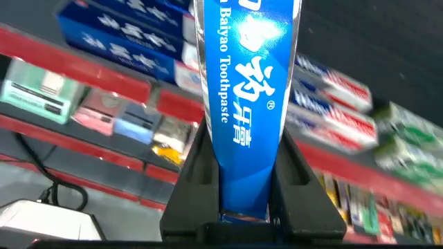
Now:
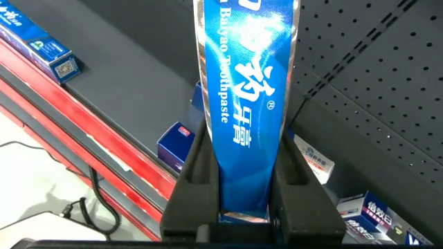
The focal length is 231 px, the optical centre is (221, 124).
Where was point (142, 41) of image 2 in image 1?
out of view
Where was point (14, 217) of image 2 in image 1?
out of view
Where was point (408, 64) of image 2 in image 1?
out of view
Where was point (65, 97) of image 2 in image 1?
out of view
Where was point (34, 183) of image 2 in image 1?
out of view
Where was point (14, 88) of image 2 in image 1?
out of view
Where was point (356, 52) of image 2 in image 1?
out of view
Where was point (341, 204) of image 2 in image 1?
hidden
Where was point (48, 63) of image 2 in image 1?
out of view
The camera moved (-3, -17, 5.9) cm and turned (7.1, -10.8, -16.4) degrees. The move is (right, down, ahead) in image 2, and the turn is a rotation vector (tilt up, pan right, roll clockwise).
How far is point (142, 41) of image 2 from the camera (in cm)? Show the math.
Same point in image 1: out of view, so can't triangulate
Estimated depth: about 41.3 cm
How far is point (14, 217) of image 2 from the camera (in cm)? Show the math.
Same point in image 1: out of view, so can't triangulate
Estimated depth: about 96.3 cm
